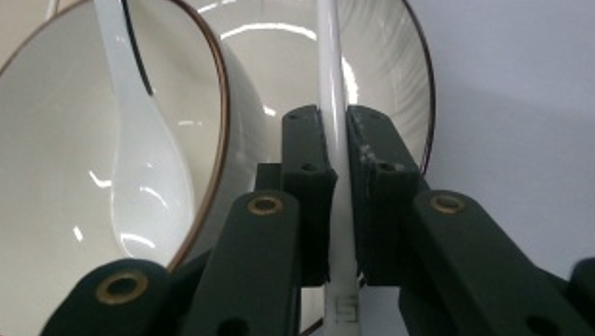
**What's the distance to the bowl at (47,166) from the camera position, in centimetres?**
16.9

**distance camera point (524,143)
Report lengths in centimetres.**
14.5

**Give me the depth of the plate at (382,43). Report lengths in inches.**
6.3

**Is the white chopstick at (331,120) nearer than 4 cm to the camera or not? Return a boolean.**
false

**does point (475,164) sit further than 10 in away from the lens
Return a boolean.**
false

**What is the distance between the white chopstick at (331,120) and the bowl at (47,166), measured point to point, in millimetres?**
126

